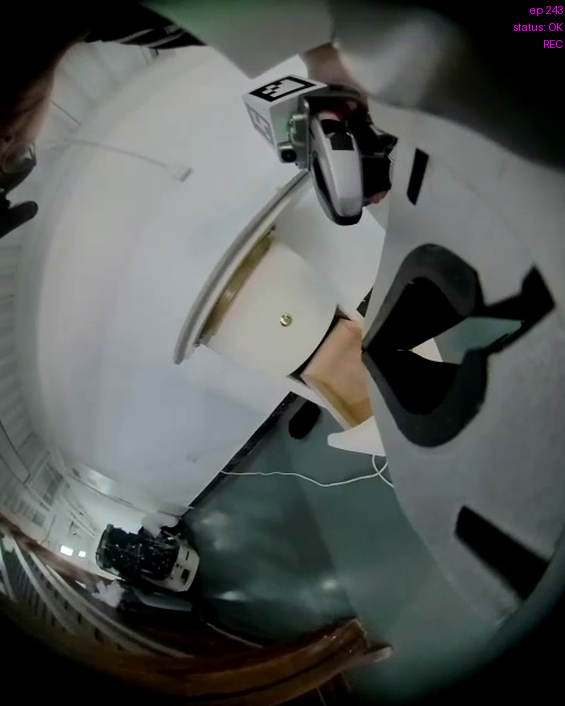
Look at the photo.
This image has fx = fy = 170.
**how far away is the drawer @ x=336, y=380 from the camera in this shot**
Seen from the camera, the drawer @ x=336, y=380 lies at a depth of 20.6 inches.

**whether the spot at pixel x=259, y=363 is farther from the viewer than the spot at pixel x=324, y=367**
no

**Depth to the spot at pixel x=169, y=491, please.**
The picture puts the spot at pixel x=169, y=491 at a depth of 55.0 inches.

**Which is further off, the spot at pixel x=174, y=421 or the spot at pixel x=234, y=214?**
Of the two, the spot at pixel x=174, y=421 and the spot at pixel x=234, y=214, the farther is the spot at pixel x=174, y=421.

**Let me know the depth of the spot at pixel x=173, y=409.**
From the viewpoint of this photo, the spot at pixel x=173, y=409 is 39.7 inches away.

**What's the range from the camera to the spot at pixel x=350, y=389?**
In this image, the depth of the spot at pixel x=350, y=389 is roughly 18.3 inches.

